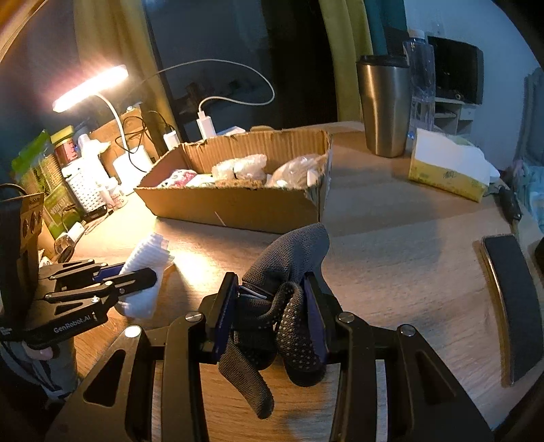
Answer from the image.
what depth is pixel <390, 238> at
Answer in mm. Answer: 186
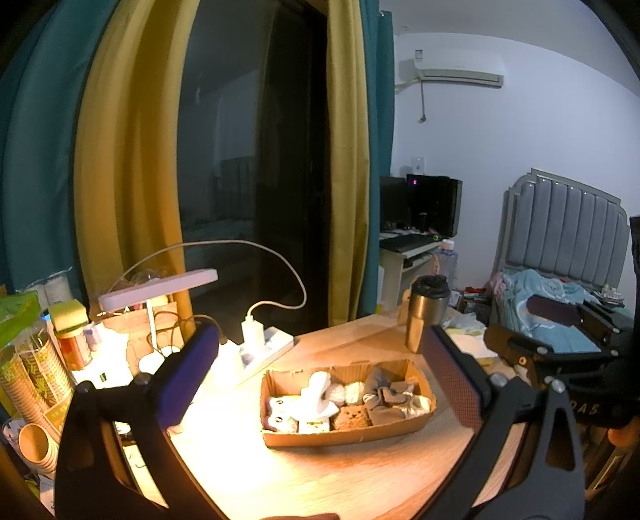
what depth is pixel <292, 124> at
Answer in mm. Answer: 1096
